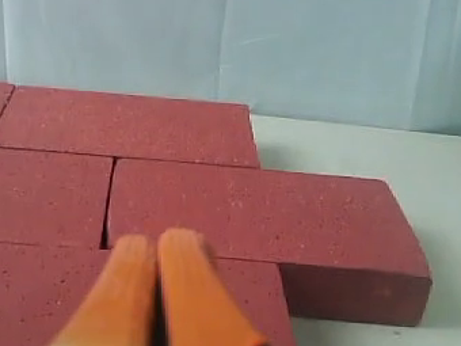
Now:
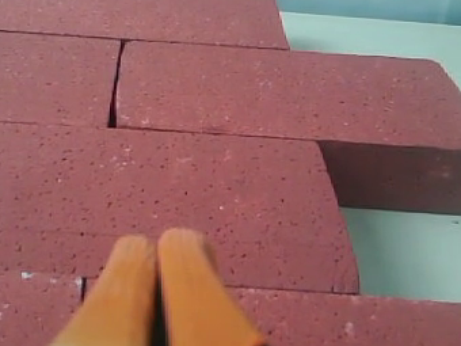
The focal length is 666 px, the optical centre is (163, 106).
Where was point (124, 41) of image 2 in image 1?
[115, 158]
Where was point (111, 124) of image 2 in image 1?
[103, 245]
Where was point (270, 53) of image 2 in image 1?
[242, 172]
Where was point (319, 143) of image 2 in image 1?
[279, 265]
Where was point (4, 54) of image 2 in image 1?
[12, 173]
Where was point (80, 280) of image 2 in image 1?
out of view
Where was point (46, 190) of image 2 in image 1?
[48, 312]
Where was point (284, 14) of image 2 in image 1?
[259, 118]
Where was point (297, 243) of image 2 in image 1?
out of view
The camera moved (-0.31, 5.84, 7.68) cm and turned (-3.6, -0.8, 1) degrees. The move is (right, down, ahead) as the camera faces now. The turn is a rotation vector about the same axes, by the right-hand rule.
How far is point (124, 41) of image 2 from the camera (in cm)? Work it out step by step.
In image 1: (115, 158)
Lens distortion: small
With the camera's turn undone = (115, 158) rotated by (3.6, 0.8, -1) degrees = (125, 117)
Parallax in y = 117 − 41 = 76 px
Pixels from centre = 117 − 106 = 11 px
Depth = (focal length × move down − pixels from centre × move ahead) / parallax = (666 × 5.84 − 11 × 7.68) / 76 = (3889.44 − 84.48) / 76 = 3804.96 / 76 = 50.1 cm
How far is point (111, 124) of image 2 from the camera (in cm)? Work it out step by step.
In image 1: (103, 245)
Lens distortion: small
With the camera's turn undone = (103, 245) rotated by (3.6, 0.8, -1) degrees = (115, 203)
Parallax in y = 203 − 124 = 79 px
Pixels from centre = 203 − 106 = 97 px
Depth = (focal length × move down − pixels from centre × move ahead) / parallax = (666 × 5.84 − 97 × 7.68) / 79 = (3889.44 − 744.96) / 79 = 3144.48 / 79 = 39.8 cm
